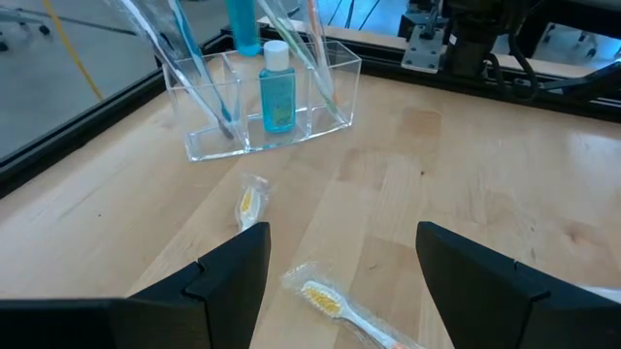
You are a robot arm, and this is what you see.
Prompt: As seen in the picture, which way should the gripper move horizontally to make room between itself and the small blue tube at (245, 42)?
Response: Right.

Prompt: Hey, if I nudge the gripper 310 millimetres forward, are the fingertips going to end up short of the small blue tube? (Y/N)
Response: N.

Prompt: Based on the image, should the gripper go left or right to approach the white cap at (275, 47)?
Response: Left.

Prompt: Will moving the gripper forward by 300 millimetres undershoot the white cap at (275, 47) at the fingertips? (Y/N)
Response: N.

